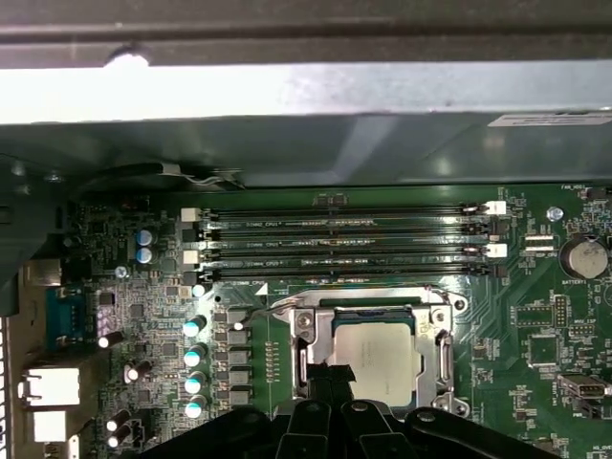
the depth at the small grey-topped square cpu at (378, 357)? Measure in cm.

Its depth is about 19.0cm.

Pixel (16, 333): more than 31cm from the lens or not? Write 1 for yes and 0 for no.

0

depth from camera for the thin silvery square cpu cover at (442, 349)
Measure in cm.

I'd say 19.2cm.

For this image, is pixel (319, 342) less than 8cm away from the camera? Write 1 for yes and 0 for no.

0

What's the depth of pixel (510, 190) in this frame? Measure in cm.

Approximately 19.9cm.

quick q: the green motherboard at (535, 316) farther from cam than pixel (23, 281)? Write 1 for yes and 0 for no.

1

